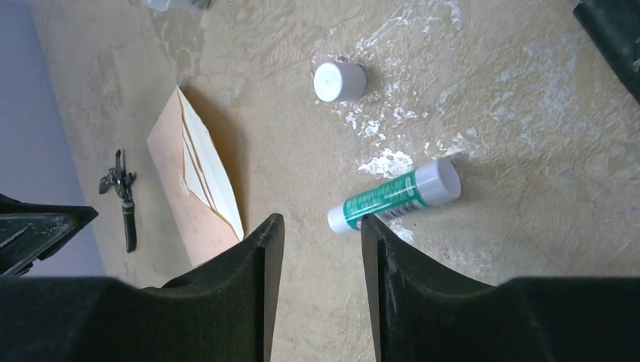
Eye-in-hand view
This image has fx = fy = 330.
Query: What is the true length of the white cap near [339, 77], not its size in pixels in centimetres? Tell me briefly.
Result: I'd say 3 centimetres.
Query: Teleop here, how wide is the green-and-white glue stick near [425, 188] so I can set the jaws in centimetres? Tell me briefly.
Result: Approximately 2 centimetres.
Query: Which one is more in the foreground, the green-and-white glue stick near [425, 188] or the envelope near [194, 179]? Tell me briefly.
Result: The green-and-white glue stick is nearer.
